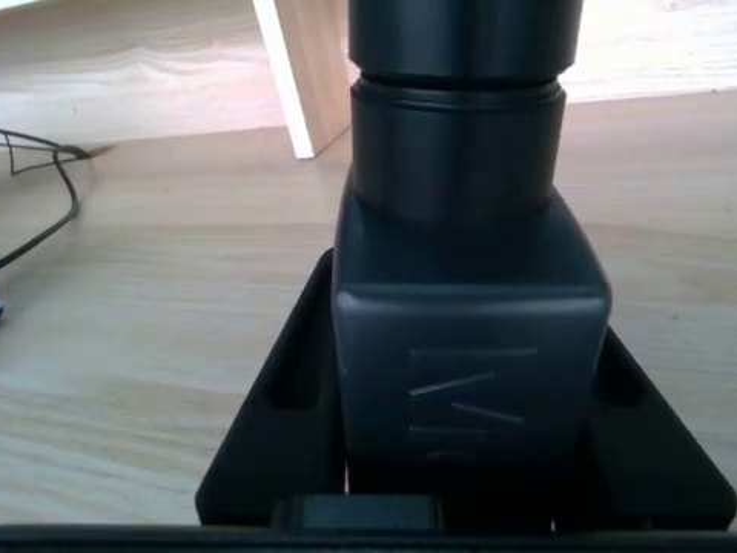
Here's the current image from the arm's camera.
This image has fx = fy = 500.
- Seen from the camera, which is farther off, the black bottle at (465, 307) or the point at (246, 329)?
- My answer is the point at (246, 329).
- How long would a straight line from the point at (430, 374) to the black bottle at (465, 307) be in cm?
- The distance is about 1.1 centimetres.
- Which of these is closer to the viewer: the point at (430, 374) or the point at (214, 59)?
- Should be the point at (430, 374).
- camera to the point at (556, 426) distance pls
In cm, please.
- Estimated at 7.1 centimetres.
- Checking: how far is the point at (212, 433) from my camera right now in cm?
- About 19.2 centimetres from the camera.
